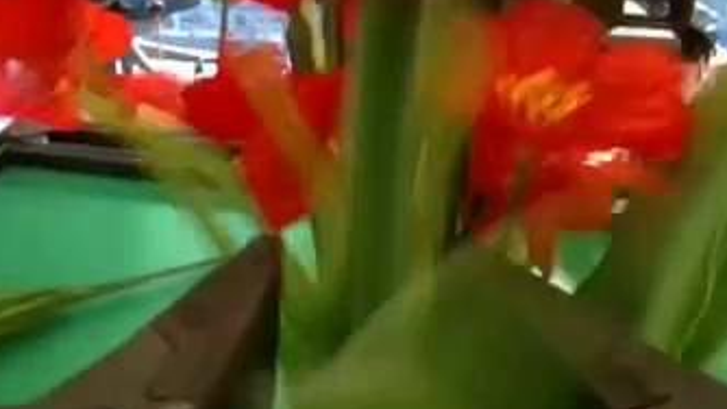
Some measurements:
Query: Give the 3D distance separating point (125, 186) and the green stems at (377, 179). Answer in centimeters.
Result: Approximately 57.2 centimeters.
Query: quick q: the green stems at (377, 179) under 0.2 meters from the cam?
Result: Yes
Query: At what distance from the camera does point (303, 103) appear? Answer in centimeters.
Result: Somewhere near 11.0 centimeters.
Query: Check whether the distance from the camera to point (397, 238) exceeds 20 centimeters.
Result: No
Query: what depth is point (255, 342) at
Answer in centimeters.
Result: 8.0 centimeters, roughly.
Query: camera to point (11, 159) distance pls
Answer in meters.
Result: I'd estimate 0.655 meters.
